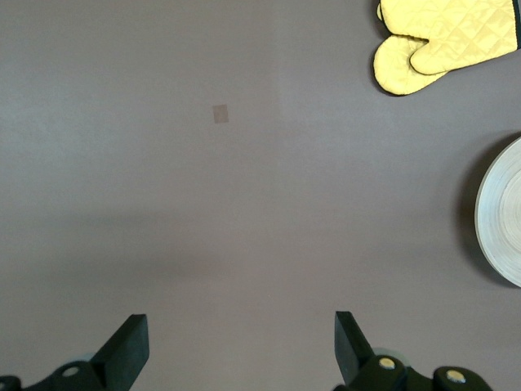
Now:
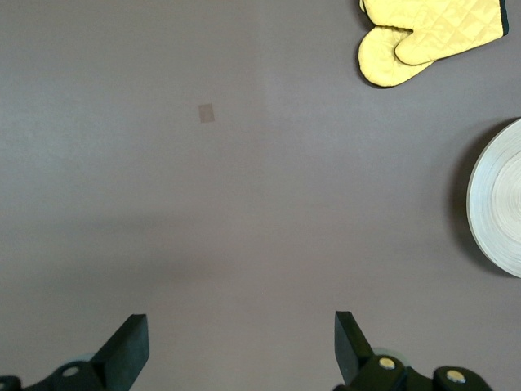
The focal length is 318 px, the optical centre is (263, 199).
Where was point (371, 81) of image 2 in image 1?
[385, 89]
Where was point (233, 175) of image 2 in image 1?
[244, 176]
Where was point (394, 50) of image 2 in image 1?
[409, 59]
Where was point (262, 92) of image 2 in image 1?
[277, 96]
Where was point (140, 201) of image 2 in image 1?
[150, 199]
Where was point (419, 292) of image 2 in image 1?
[424, 299]
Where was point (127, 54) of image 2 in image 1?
[144, 52]
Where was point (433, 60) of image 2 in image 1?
[447, 71]
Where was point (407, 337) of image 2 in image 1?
[410, 343]
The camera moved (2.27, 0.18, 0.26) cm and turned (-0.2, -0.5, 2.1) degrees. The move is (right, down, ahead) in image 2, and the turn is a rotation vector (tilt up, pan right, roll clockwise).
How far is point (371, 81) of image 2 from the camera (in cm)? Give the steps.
In image 1: (385, 89)
Lens distortion: small
Corrected for the turn = (385, 89) rotated by (0.2, 0.5, -2.1) degrees = (384, 83)
Disparity in x = 384 - 371 = 13 px
Pixels from centre = 384 - 263 = 121 px
Depth = (focal length * move right - pixels from centre * move ahead) / disparity = (318 * 2.27 - 121 * 0.26) / 13 = (721.86 - 31.46) / 13 = 690.4 / 13 = 53.1 cm
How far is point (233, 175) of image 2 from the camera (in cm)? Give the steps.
In image 1: (244, 176)
Lens distortion: small
Corrected for the turn = (244, 176) rotated by (0.2, 0.5, -2.1) degrees = (246, 176)
Disparity in x = 246 - 233 = 13 px
Pixels from centre = 246 - 263 = -17 px
Depth = (focal length * move right - pixels from centre * move ahead) / disparity = (318 * 2.27 - (-17) * 0.26) / 13 = (721.86 - (-4.42)) / 13 = 726.28 / 13 = 55.9 cm
